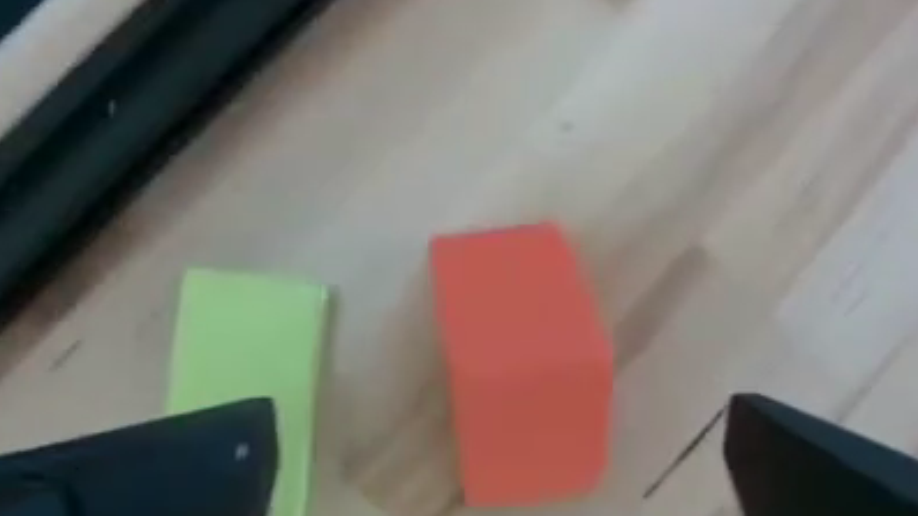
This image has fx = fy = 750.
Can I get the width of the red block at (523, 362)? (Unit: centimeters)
3.1 cm

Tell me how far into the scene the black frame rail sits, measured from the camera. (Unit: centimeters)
14.9 cm

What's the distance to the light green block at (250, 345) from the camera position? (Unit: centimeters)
14.6 cm

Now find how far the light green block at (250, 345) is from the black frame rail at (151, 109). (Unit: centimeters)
5.1 cm

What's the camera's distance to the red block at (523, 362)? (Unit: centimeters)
14.1 cm

